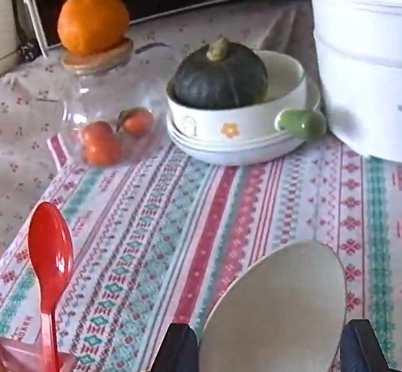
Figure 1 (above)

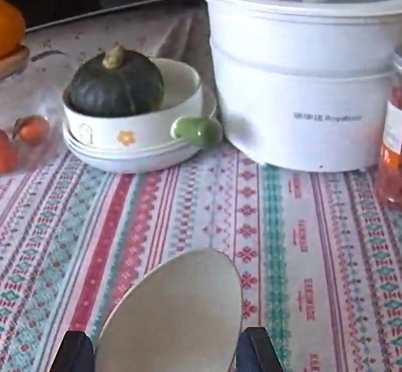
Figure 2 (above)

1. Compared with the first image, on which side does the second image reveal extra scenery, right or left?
Right
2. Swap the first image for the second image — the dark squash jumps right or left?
Left
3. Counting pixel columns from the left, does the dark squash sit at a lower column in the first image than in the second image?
No
